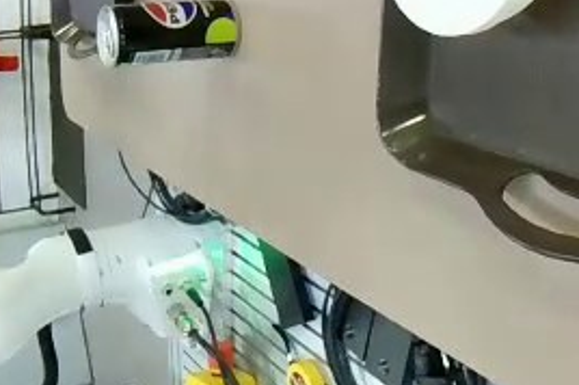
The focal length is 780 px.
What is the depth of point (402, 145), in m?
0.47
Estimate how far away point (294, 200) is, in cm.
63.2
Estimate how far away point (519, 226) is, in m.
0.39
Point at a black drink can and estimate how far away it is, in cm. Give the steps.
Location: (167, 33)
Edges: (97, 37), (239, 26)
Apparent size = sqrt((239 - 97)^2 + (37 - 26)^2) = 142 px
Actual size ≈ 12.3 cm
Depth = focal length * actual size / apparent size = 780 * 12.3 / 142 = 67.6 cm
